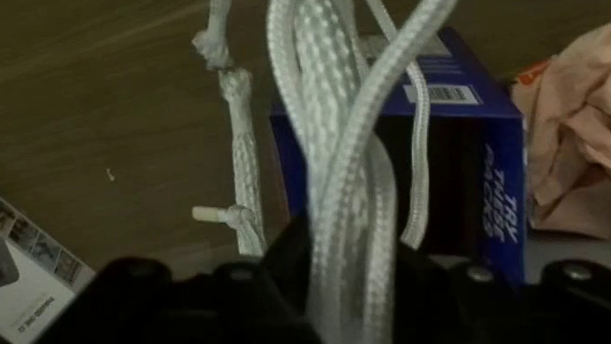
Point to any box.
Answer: 505,187
